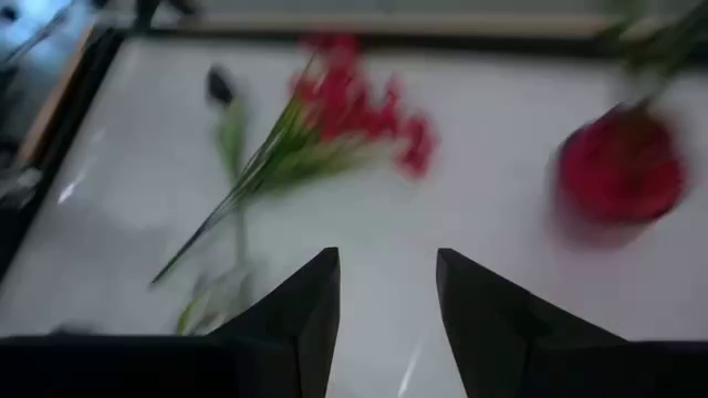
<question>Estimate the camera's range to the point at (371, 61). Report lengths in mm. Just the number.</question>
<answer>377</answer>
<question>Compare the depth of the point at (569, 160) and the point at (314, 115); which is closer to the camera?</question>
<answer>point at (569, 160)</answer>
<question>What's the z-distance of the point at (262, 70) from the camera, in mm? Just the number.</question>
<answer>448</answer>
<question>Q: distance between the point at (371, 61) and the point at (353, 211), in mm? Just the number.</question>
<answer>163</answer>
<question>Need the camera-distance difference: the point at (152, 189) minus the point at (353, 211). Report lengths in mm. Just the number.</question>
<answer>142</answer>
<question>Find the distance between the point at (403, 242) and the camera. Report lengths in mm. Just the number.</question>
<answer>306</answer>
